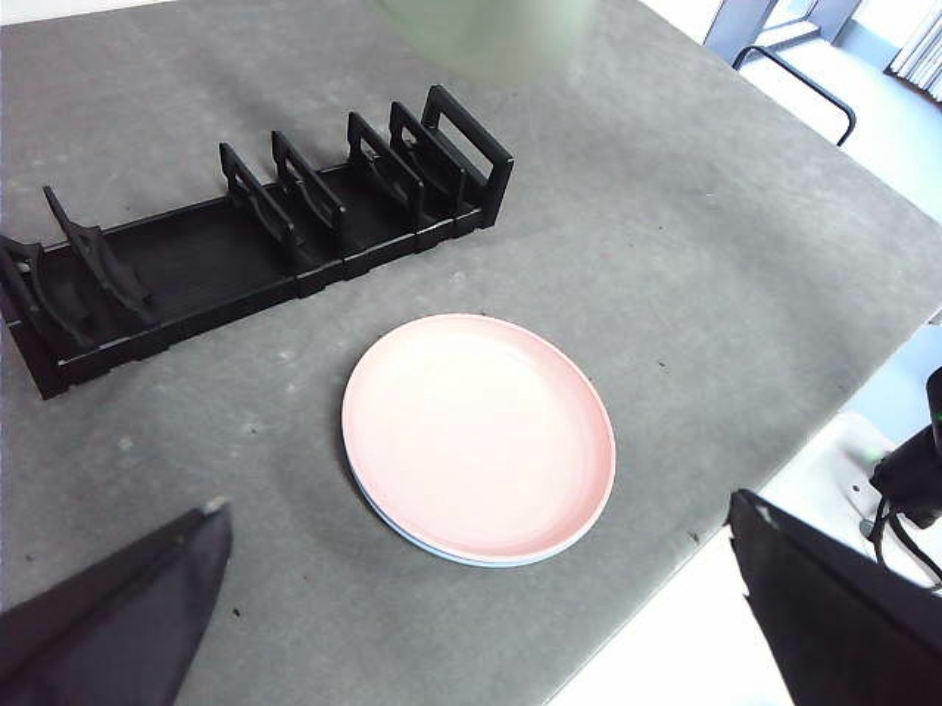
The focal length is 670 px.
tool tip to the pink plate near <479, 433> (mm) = 385
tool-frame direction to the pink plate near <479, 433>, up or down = down
